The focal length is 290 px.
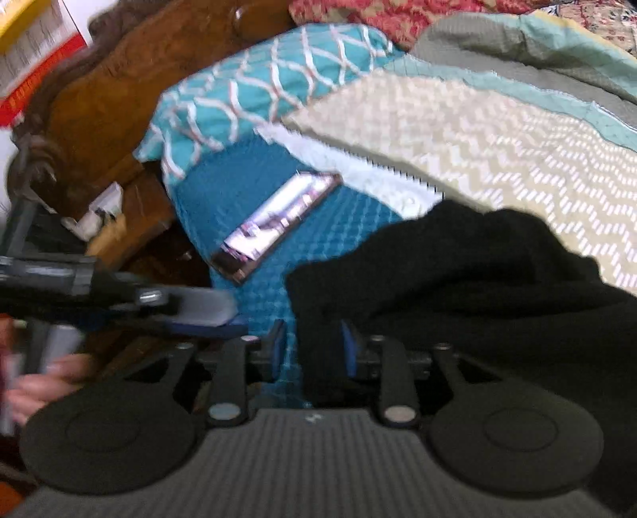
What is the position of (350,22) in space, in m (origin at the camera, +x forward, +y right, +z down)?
(0.628, 0.108, -0.642)

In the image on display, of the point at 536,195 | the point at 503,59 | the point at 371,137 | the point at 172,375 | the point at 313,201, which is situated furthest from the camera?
the point at 503,59

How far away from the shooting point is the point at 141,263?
0.50 meters

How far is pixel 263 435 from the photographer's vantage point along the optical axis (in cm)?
5.0

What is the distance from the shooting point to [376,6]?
0.59m

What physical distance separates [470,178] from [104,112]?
0.87m

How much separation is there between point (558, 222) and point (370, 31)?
670mm

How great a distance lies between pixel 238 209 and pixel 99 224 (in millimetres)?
424

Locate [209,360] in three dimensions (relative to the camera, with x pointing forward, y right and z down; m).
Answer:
(0.081, -0.030, 0.031)

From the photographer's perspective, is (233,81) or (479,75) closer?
(479,75)

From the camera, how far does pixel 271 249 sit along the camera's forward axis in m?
0.28

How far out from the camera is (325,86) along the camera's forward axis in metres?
0.57

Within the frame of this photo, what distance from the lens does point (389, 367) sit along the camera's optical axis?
0.247 feet

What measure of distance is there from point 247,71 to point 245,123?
0.510 ft

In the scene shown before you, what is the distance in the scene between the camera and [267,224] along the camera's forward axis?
12.47 inches

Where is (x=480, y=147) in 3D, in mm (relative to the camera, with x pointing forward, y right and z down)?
(280, 190, -123)

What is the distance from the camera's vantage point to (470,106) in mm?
349

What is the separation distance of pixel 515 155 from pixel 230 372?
334 mm

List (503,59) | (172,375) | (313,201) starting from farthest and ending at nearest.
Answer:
(503,59)
(313,201)
(172,375)

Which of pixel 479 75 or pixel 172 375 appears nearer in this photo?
pixel 172 375

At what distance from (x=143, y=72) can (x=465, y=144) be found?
81.1cm

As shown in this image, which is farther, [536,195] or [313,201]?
[313,201]

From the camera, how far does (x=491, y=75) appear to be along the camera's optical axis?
0.41 m
